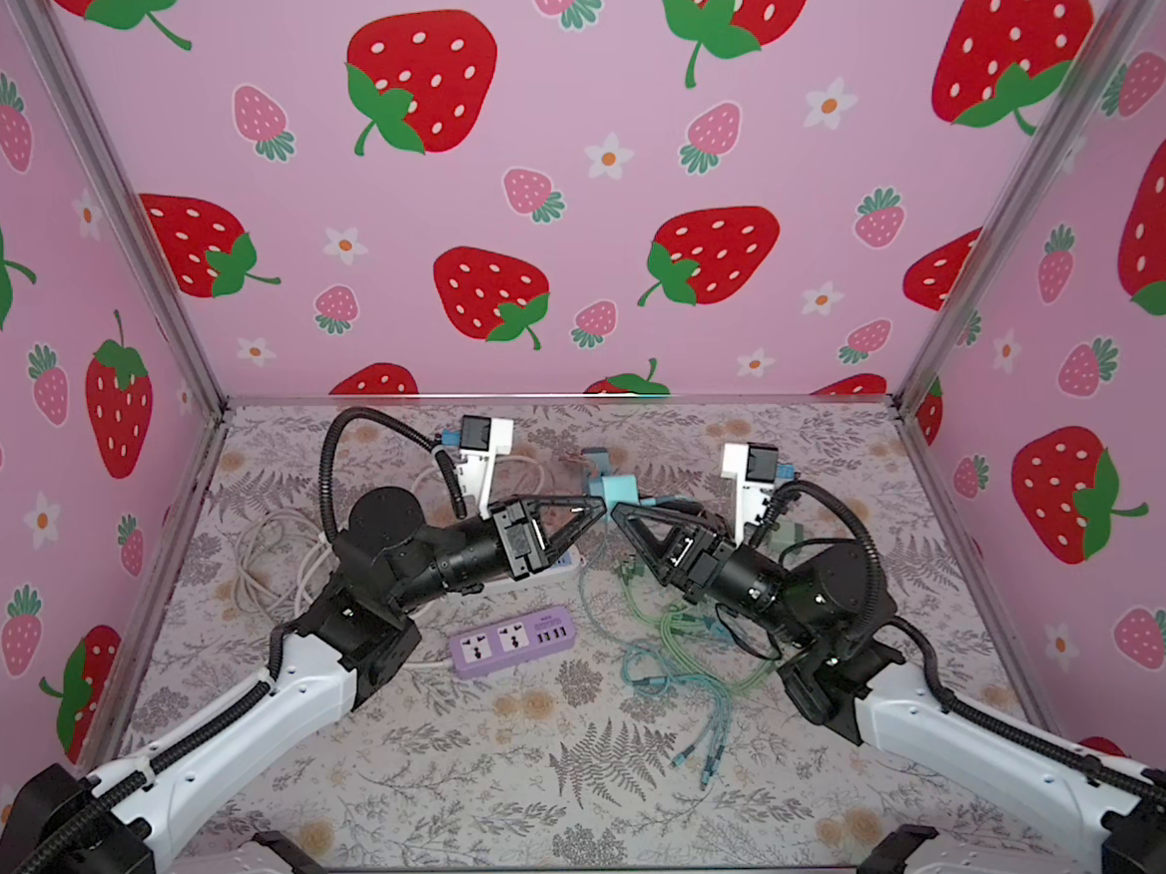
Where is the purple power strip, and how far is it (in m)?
(500, 647), 0.926 m
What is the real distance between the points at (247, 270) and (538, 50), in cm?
52.4
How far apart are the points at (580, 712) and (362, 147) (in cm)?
77.5
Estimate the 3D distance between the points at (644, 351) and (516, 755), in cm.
66.0
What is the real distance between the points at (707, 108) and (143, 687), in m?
1.025
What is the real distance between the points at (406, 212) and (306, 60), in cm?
21.8
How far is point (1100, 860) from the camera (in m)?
0.427
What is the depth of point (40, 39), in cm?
80.5
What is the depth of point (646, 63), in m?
0.873
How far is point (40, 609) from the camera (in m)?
0.832
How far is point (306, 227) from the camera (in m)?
1.037
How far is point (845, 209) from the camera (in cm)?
101.8
